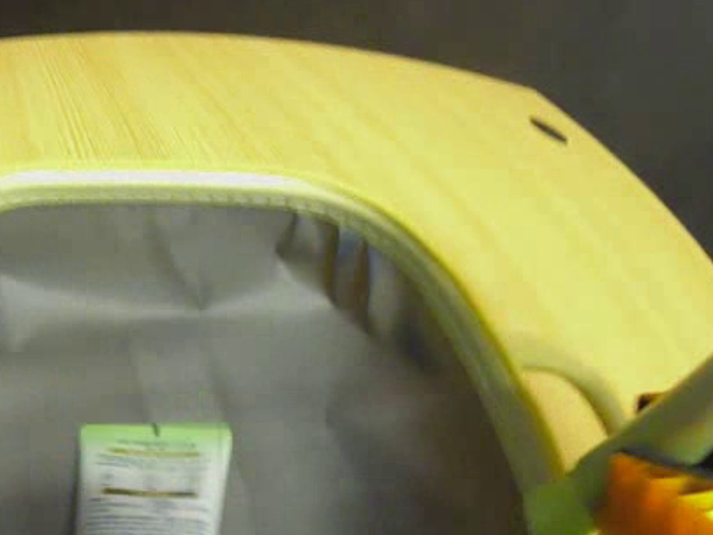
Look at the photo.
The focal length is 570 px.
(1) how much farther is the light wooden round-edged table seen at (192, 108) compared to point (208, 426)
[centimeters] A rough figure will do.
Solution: about 20cm
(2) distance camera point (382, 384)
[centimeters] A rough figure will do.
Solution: about 24cm
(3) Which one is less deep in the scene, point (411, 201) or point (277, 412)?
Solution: point (277, 412)
